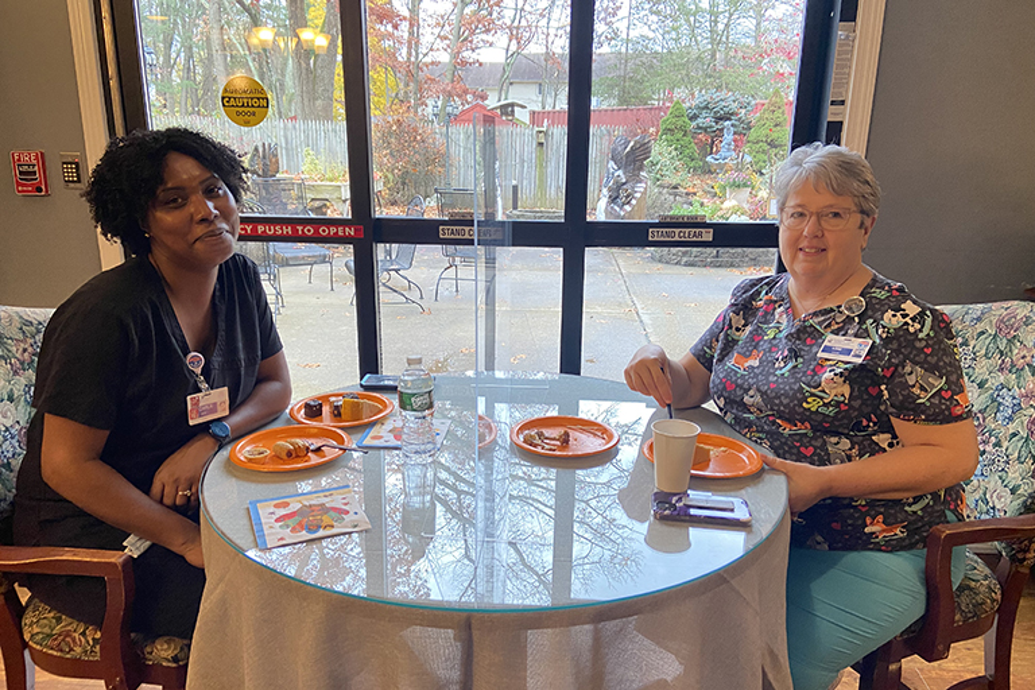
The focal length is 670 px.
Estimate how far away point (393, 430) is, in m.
1.53
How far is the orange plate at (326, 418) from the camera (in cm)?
163.4
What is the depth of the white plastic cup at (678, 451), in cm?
120.8
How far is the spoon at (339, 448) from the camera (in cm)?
142.2
